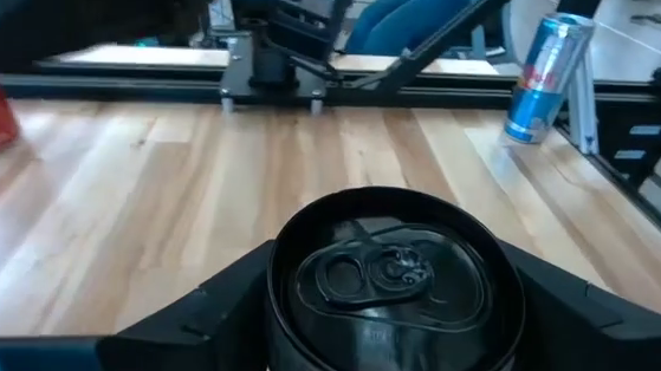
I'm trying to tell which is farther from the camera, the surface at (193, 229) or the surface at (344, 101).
The surface at (344, 101).
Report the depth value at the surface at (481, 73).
57 centimetres.
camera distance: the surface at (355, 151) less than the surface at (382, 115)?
Yes.
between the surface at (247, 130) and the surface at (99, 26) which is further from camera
The surface at (247, 130).
